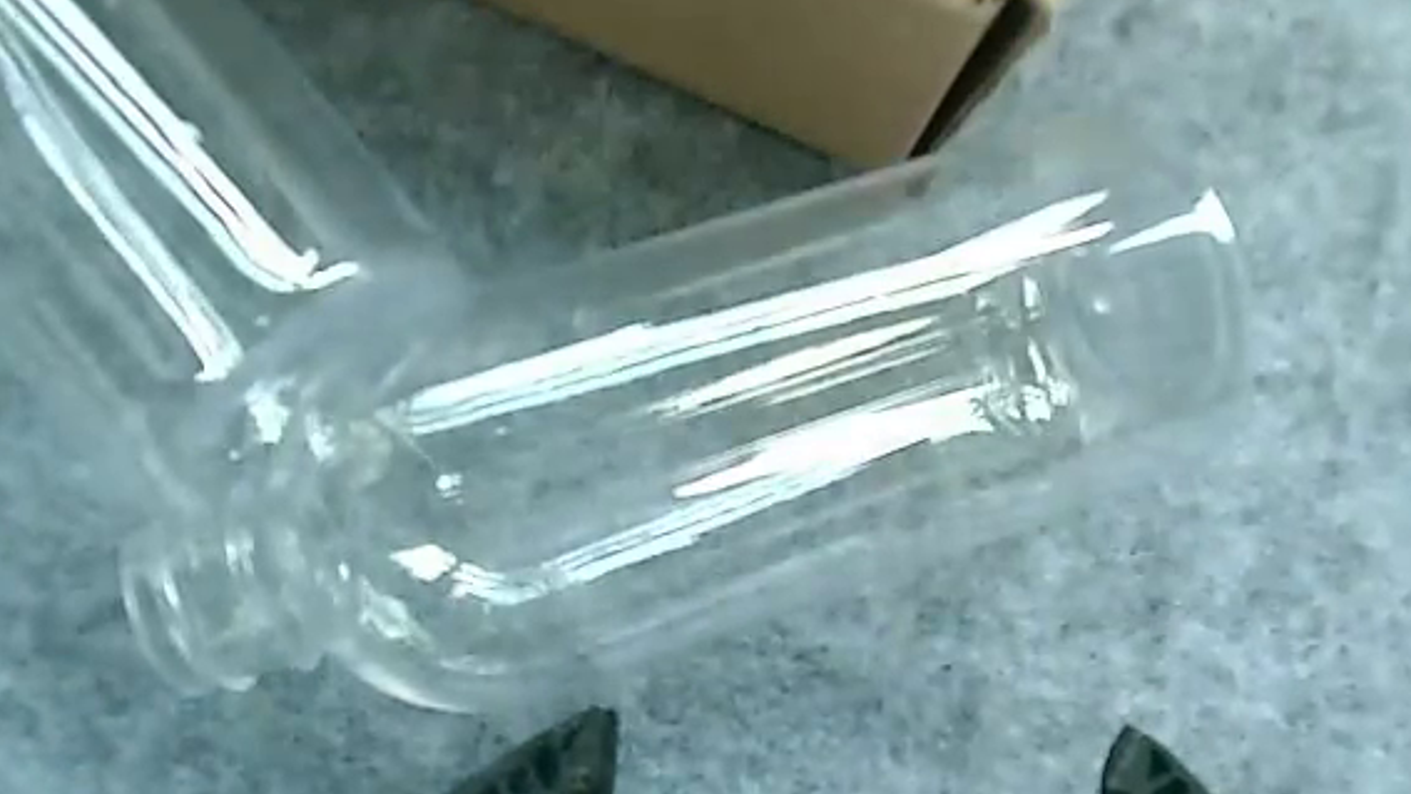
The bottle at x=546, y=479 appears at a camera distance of 13.1 cm.
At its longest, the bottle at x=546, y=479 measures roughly 14.1 cm.
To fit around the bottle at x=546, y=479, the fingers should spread 4.9 cm.
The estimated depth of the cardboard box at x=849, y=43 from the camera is 11.7 cm.
